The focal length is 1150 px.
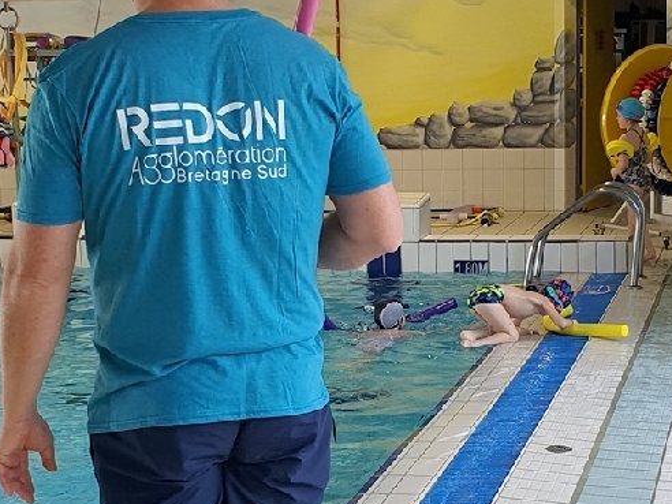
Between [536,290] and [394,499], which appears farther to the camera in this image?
[536,290]

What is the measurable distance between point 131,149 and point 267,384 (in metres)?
0.38

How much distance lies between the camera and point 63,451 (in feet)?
17.5

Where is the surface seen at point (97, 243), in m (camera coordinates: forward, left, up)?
(1.67, 0.33, 0.01)

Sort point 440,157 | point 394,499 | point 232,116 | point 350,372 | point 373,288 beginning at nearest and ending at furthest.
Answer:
point 232,116 → point 394,499 → point 350,372 → point 373,288 → point 440,157

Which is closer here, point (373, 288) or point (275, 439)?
point (275, 439)

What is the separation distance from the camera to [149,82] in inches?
61.6

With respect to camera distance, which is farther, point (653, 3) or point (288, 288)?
point (653, 3)

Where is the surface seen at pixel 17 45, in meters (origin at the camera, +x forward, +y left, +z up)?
(9.16, 2.46, 1.61)

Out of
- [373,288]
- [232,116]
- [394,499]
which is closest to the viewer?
[232,116]

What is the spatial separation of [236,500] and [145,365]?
0.25 meters

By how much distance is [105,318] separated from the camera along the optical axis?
5.52 ft

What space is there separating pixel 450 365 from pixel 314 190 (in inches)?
183

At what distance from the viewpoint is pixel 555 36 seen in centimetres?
1031

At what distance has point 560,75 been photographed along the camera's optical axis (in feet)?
34.0

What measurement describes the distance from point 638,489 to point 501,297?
2709mm

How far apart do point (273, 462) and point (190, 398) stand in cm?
17

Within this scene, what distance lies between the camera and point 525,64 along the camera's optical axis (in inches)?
413

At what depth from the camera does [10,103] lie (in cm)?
920

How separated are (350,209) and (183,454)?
0.44 meters

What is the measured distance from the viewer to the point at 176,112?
5.16 ft

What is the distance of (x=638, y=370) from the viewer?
5.34 metres

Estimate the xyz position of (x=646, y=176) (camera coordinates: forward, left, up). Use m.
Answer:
(7.81, -2.16, 0.52)
